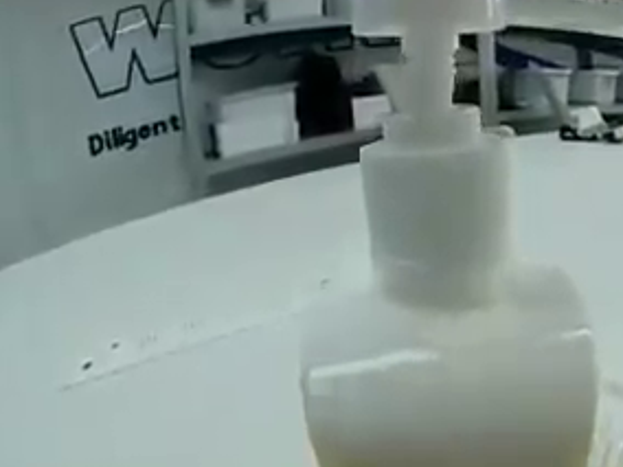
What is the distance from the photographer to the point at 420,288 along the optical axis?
0.087 metres

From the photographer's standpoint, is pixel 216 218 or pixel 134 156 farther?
pixel 134 156

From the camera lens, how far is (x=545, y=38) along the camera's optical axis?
9.706 ft

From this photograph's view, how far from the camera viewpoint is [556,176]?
68.5 centimetres

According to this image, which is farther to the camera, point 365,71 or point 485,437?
point 365,71

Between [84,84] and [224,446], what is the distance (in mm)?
2565

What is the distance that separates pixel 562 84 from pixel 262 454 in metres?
2.917

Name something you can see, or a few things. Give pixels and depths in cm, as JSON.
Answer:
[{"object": "white table", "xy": [77, 419], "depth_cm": 29.6}, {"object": "back wall", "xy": [132, 49], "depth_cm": 232.5}, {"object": "pump", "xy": [433, 16], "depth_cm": 7.8}]

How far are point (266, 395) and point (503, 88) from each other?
2.861 meters

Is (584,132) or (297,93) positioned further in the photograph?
(297,93)

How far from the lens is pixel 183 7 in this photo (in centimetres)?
178.1

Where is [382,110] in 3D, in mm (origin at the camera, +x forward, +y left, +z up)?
(2431, -355, 661)

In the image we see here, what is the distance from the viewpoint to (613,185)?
0.599 meters

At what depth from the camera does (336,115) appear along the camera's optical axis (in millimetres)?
2393

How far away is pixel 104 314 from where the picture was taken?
48.0 cm

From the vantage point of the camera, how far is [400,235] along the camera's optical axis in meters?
0.085

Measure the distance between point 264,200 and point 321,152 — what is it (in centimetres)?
173.7

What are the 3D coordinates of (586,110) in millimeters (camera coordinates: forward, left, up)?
(1019, -680, 340)
